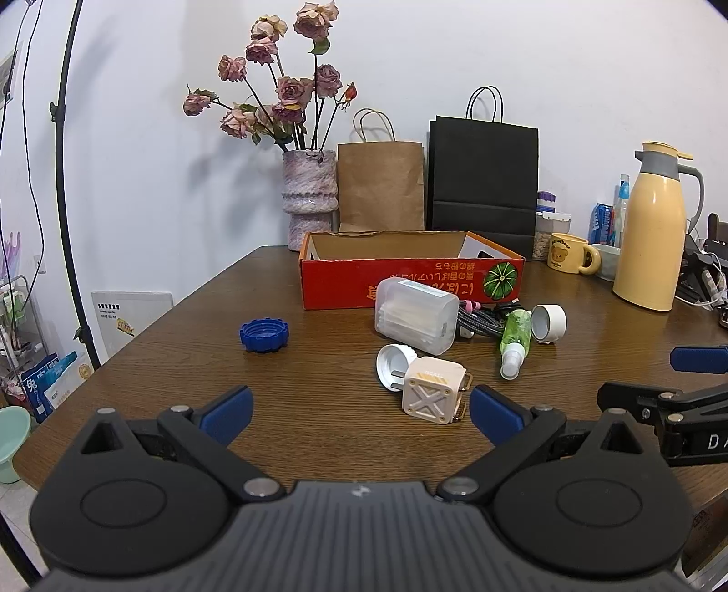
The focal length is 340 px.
**is pixel (424, 145) more distant from the lens than the white round cap at pixel (393, 367)
True or false?**
True

**Depth of pixel (327, 344) from the viewer? Measure in inches.**
Roughly 15.1 in

**Which one is more in the foreground, pixel (326, 313) or pixel (548, 370)?**
Pixel (548, 370)

**Give the 3D distance separating the white round cap at pixel (393, 367) and pixel (318, 68). Measure in inches.**
Roughly 24.6 in

**Looking at this photo, what's the depth of pixel (266, 424)? Measure in inches.**
Roughly 10.0 in

